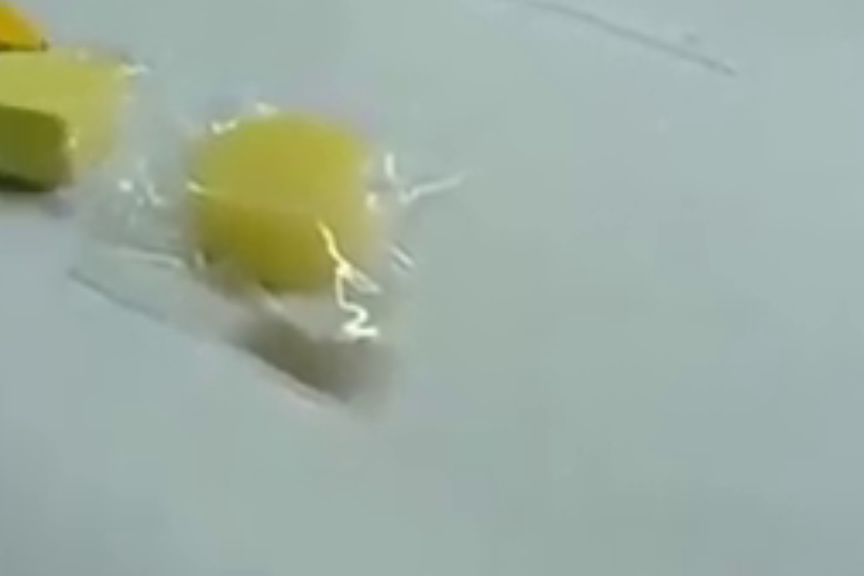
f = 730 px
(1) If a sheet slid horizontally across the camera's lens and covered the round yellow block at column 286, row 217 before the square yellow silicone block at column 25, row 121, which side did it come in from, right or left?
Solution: Right.
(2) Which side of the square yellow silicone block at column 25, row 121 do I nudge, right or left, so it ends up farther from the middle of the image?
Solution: Right.
